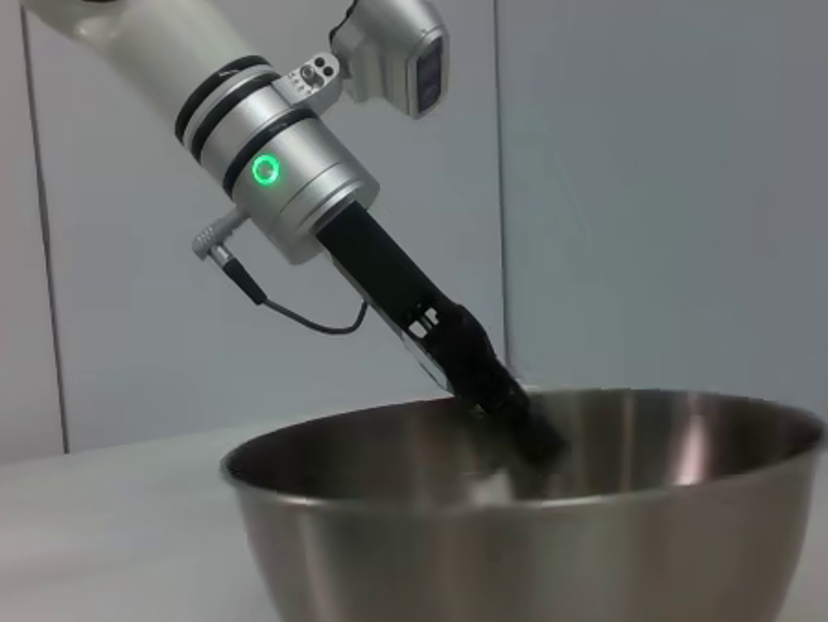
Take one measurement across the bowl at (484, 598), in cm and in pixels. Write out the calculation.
Real size ≈ 17.6 cm
Opposite edges: (266, 584), (798, 548)
Apparent size = √((798 - 266)² + (584 - 548)²) = 533 px
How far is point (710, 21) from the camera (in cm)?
81.1
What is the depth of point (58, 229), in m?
0.83
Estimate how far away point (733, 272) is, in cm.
81.9
